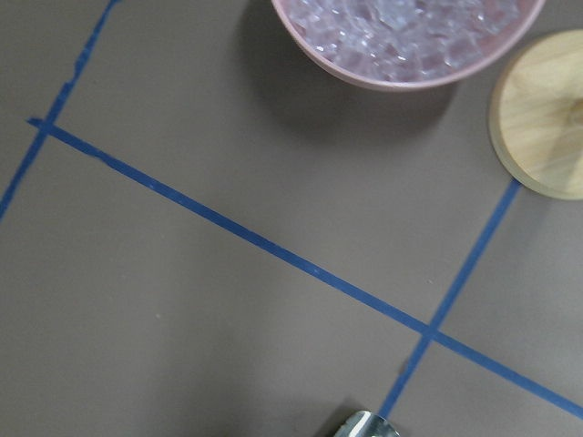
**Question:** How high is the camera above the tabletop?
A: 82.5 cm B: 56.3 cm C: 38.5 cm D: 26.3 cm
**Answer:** C

